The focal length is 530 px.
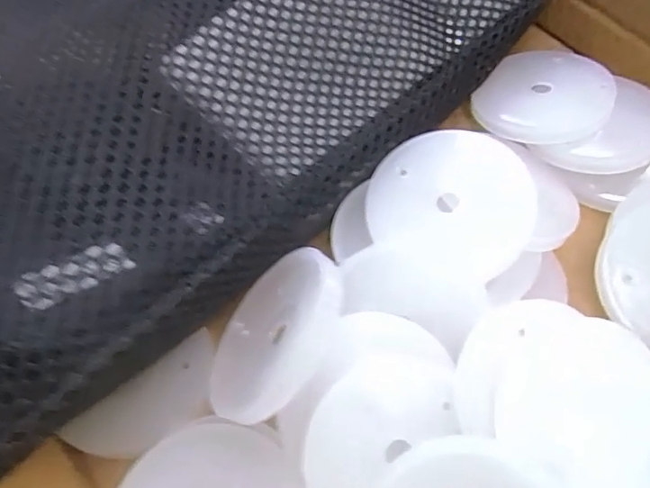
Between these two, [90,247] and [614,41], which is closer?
[90,247]

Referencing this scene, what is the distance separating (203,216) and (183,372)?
51 millimetres

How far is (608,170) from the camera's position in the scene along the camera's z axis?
18.9 centimetres

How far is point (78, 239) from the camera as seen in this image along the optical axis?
13.2cm

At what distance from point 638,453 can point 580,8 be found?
0.585 ft

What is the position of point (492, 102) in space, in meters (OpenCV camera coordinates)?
(0.066, -0.056, 0.210)

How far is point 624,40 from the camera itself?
21.4cm

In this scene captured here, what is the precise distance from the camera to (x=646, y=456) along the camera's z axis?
12.2 centimetres

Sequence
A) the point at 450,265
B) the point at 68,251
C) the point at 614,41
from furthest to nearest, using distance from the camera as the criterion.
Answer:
the point at 614,41
the point at 450,265
the point at 68,251

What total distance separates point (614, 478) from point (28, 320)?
0.139 metres

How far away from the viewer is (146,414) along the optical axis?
15.8 cm

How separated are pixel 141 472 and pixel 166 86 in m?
0.112

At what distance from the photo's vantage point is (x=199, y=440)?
0.485 feet

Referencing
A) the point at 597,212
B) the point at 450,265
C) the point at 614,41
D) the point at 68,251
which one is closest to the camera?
the point at 68,251

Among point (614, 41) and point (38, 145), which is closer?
point (38, 145)

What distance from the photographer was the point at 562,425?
0.419ft

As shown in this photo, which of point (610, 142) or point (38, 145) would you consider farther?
point (610, 142)

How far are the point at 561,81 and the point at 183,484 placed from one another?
0.193m

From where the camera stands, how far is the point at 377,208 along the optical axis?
167 mm

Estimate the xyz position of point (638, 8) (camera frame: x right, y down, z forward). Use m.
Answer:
(0.120, -0.090, 0.204)

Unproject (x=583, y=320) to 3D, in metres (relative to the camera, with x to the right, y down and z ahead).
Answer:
(0.068, 0.020, 0.140)

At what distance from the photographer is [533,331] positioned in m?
0.143

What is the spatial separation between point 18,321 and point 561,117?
0.612 feet
